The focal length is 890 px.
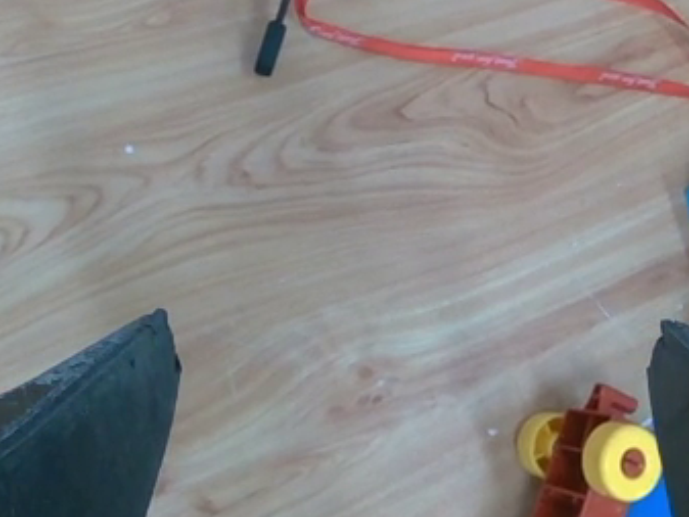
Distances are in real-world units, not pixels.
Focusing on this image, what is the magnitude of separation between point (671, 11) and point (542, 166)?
10.1 cm

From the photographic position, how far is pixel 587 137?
38.8 cm

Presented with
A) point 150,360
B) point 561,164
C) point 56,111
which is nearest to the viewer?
point 150,360

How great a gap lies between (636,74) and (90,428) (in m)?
0.346

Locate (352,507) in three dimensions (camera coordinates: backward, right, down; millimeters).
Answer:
(-347, 4, 97)

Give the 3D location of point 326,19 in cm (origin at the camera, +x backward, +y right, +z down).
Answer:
(-37.2, -0.7, -10.1)

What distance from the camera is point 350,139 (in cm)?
36.7

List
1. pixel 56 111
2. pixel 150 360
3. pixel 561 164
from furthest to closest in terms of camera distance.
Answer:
pixel 561 164 → pixel 56 111 → pixel 150 360

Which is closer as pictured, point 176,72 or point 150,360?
point 150,360

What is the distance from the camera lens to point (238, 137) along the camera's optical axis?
35.9 cm

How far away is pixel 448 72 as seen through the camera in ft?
1.245

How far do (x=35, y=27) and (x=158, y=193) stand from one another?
80 mm

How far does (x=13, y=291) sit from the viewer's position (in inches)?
13.20

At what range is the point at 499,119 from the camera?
14.99 inches

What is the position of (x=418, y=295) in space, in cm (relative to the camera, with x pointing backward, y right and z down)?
(-36.4, 3.1, 1.5)

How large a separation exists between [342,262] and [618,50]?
0.165m

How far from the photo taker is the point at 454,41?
0.382m

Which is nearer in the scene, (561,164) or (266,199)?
(266,199)

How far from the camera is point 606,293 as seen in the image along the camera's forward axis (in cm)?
38.0

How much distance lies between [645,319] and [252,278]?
17.2 cm

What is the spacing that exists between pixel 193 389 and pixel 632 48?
24.7cm

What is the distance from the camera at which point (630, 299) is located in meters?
0.381
